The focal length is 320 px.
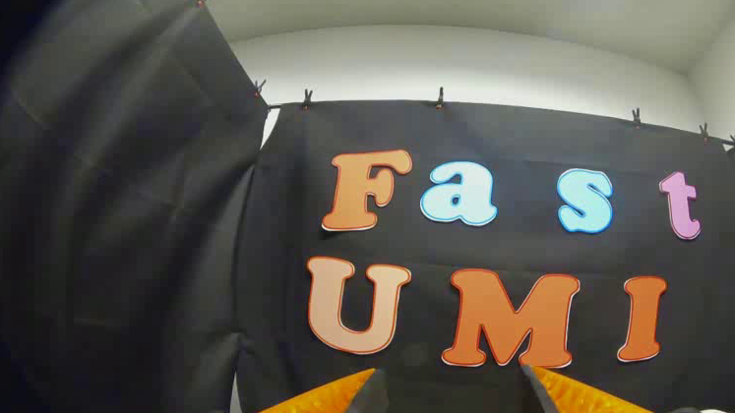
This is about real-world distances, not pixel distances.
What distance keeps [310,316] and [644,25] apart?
300.1 cm

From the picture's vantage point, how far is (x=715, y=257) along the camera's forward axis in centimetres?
51.7

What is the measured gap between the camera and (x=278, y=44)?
97.15 inches

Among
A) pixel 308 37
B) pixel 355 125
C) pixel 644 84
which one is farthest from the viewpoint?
pixel 308 37

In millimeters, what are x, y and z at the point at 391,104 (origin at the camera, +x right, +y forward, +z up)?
(75, 1150, 446)

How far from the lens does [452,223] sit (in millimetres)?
867

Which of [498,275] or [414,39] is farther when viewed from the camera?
[414,39]

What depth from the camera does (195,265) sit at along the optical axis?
0.800m

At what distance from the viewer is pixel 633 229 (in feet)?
2.208

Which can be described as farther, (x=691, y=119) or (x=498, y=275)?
(x=691, y=119)

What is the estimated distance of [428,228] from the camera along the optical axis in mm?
879

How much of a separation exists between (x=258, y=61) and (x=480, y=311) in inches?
111.98

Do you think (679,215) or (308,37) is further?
(308,37)

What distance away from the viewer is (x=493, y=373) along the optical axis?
2.110ft

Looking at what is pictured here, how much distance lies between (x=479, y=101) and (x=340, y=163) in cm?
62.1

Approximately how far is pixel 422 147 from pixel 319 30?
2.179 meters

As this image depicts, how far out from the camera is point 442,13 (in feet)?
6.548

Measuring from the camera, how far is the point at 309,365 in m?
0.797

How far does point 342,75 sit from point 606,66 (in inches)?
82.11

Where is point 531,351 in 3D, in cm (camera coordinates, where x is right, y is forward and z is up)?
(39.2, 63.0, -42.7)

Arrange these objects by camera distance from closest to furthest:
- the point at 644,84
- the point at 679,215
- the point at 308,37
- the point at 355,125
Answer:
1. the point at 679,215
2. the point at 355,125
3. the point at 644,84
4. the point at 308,37

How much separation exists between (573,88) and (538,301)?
1854 millimetres

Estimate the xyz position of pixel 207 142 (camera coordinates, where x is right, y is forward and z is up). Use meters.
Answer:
(-0.533, 0.898, 0.228)
